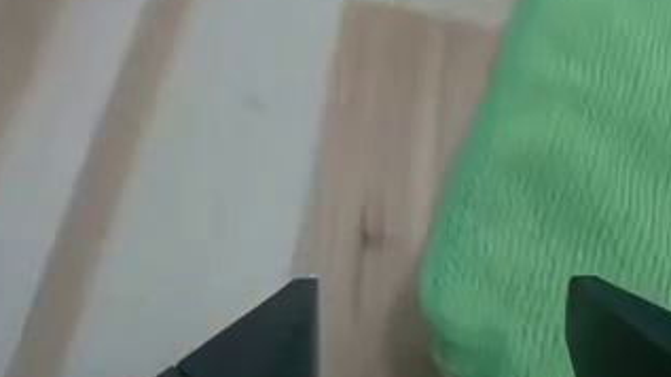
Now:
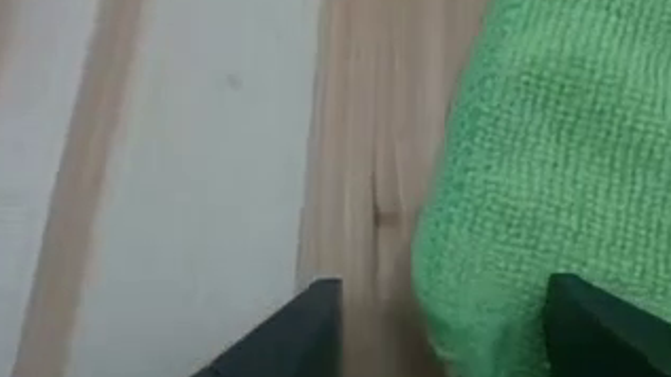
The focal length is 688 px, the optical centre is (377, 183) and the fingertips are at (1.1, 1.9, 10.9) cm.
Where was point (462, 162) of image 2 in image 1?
[456, 220]
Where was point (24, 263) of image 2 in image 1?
[39, 247]
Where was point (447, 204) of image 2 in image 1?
[443, 254]
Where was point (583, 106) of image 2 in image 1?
[558, 189]
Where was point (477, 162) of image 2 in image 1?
[468, 222]
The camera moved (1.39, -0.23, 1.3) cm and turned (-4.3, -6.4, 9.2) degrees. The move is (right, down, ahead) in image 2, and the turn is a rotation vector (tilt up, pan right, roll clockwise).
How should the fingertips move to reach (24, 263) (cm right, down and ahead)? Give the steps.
Match in image 1: (39, 247)
Lens distortion: small
With the camera's turn undone = (39, 247) rotated by (4.3, 6.4, -9.2) degrees = (141, 238)
Disparity in x = 141 - 24 = 117 px
Pixels from centre = 141 - 377 = -236 px
Depth = (focal length * move right - pixels from centre * move ahead) / disparity = (688 * 1.39 - (-236) * 1.3) / 117 = (956.32 - (-306.8)) / 117 = 1263.12 / 117 = 10.8 cm
Right of the camera = (x - centre x) * depth / focal length = (24 - 377) * 10.8 / 688 = -5.5 cm
Down from the camera = (y - centre y) * depth / focal length = (263 - 183) * 10.8 / 688 = 1.3 cm
From the fingertips = (right, down, depth) - fingertips = (-5.5, 1.3, 10.8) - (1.1, 1.9, 10.9) = (-6.6, -0.6, -0.1) cm
Is that point where the fingertips would close? no
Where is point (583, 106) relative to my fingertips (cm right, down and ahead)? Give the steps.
Match in image 1: (558, 189)
Lens distortion: small
With the camera's turn undone = (558, 189) rotated by (4.3, 6.4, -9.2) degrees = (638, 100)
Disparity in x = 638 - 583 = 55 px
Pixels from centre = 638 - 377 = 261 px
Depth = (focal length * move right - pixels from centre * move ahead) / disparity = (688 * 1.39 - 261 * 1.3) / 55 = (956.32 - 339.3) / 55 = 617.02 / 55 = 11.2 cm
Right of the camera = (x - centre x) * depth / focal length = (583 - 377) * 11.2 / 688 = 3.4 cm
Down from the camera = (y - centre y) * depth / focal length = (106 - 183) * 11.2 / 688 = -1.3 cm
From the fingertips = (right, down, depth) - fingertips = (3.4, -1.3, 11.2) - (1.1, 1.9, 10.9) = (2.3, -3.2, 0.3) cm
Is that point where the fingertips would close? no
